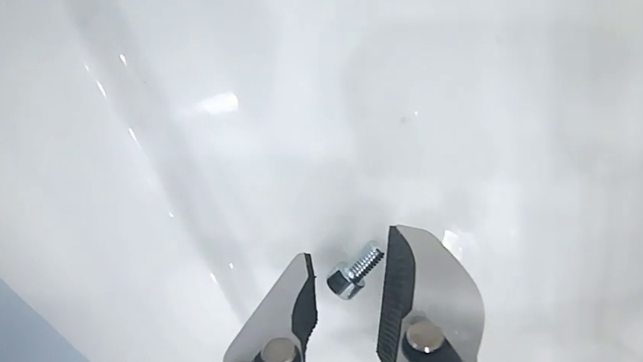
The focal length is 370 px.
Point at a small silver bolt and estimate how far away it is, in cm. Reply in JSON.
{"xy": [355, 271], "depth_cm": 14.0}
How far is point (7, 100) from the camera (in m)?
0.123
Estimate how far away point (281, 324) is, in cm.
9.5
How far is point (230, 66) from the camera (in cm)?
10.8
